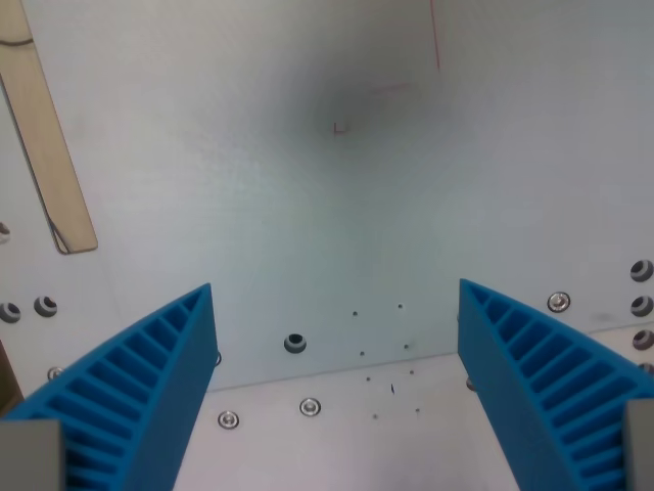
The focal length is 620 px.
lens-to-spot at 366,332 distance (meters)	0.480
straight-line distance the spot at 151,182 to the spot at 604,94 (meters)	0.321
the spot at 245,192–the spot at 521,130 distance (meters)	0.199
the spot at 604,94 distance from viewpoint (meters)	0.424
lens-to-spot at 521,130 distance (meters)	0.432
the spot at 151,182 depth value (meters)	0.446
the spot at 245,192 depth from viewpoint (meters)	0.448
